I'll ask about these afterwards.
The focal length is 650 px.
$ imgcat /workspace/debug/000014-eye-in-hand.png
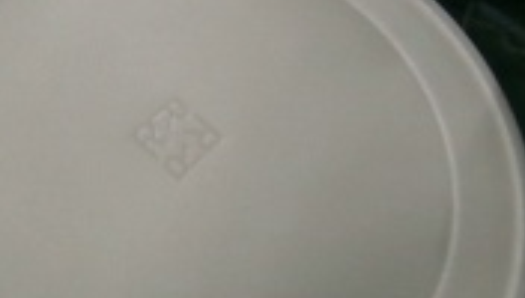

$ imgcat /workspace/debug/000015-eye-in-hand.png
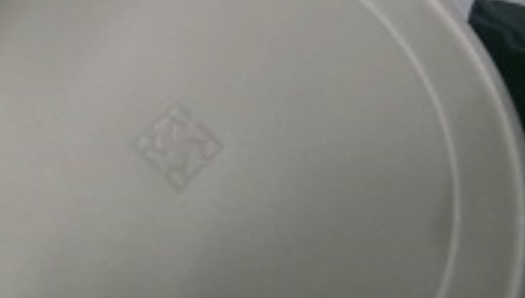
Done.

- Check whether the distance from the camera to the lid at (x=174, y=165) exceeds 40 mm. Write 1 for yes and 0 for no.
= 1
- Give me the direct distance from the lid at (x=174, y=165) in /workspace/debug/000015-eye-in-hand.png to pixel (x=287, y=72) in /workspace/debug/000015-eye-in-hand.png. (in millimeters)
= 19
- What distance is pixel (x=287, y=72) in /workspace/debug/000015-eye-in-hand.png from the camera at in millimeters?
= 84
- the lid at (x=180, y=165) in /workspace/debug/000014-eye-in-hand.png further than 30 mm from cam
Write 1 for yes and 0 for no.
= 1
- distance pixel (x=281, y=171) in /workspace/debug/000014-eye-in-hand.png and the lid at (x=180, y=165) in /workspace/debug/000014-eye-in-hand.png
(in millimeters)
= 11
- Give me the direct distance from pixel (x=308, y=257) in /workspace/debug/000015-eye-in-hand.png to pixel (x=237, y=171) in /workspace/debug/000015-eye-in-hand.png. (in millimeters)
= 13
